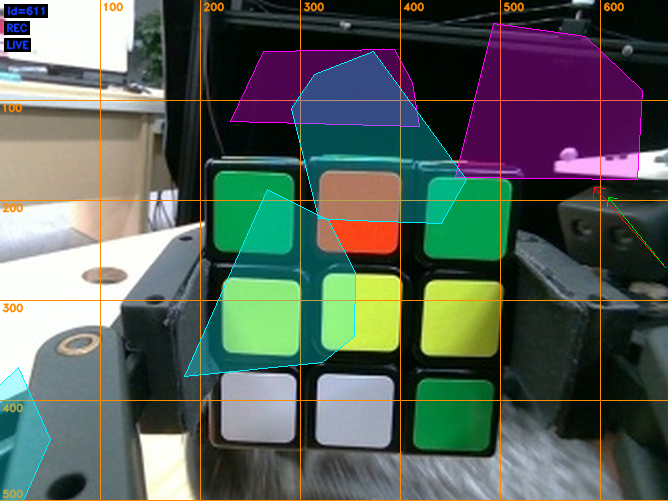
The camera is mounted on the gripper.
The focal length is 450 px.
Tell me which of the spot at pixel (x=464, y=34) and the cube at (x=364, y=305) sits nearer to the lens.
the cube at (x=364, y=305)
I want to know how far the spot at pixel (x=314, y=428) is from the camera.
9.6 cm
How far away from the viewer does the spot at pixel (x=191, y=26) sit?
146.9 cm
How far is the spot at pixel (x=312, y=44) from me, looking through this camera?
136.4 cm
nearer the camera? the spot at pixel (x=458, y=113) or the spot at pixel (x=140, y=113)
the spot at pixel (x=458, y=113)
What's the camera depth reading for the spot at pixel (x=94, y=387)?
6.0 cm
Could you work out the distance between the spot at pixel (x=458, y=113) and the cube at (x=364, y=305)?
120.5 cm
